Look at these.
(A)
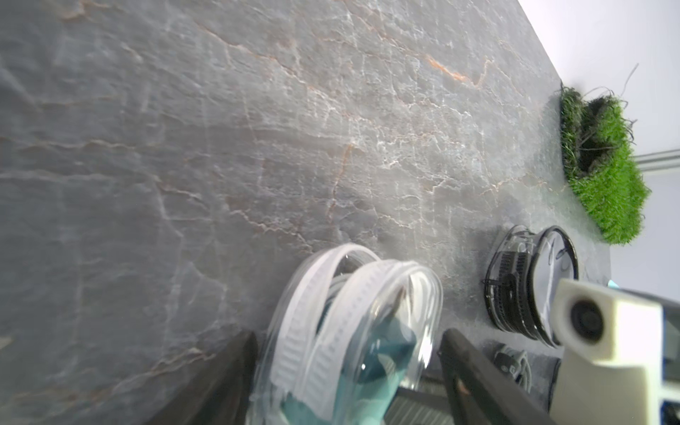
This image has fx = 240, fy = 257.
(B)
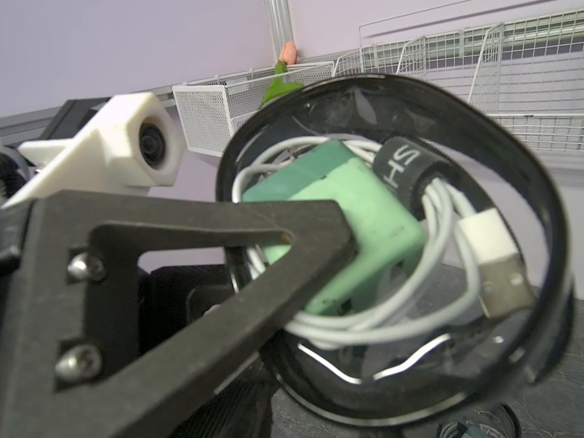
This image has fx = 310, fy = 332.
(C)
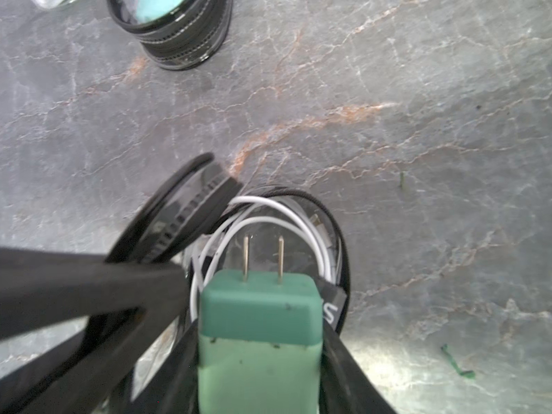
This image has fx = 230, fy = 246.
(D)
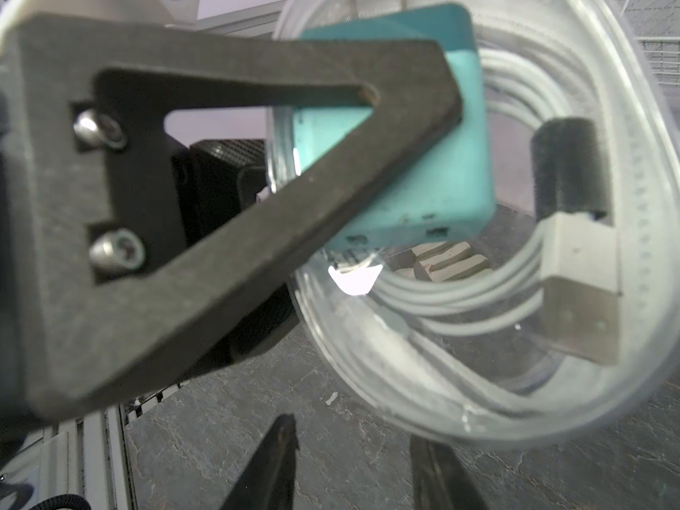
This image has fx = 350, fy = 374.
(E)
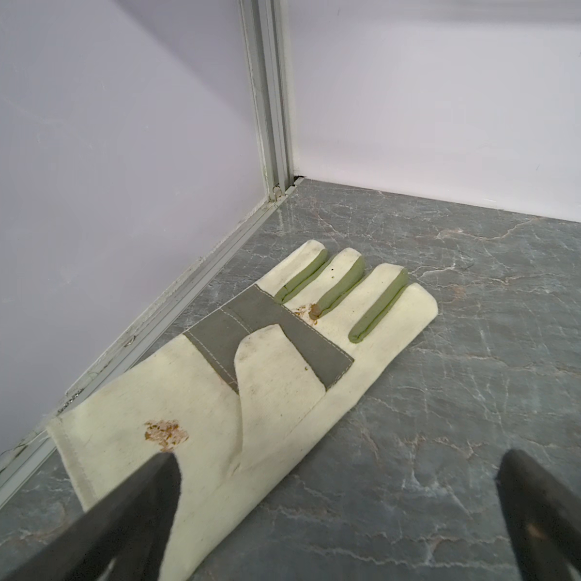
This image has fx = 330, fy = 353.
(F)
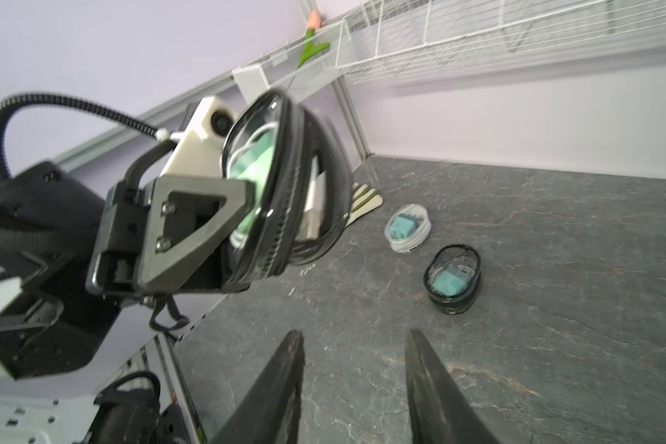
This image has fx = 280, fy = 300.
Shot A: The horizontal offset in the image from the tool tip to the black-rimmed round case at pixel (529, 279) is 14 cm right.
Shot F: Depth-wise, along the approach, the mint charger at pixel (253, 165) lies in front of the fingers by 8 cm.
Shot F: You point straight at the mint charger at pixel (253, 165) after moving 5 cm left and 3 cm up.
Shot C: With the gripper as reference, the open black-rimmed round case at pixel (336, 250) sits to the right.
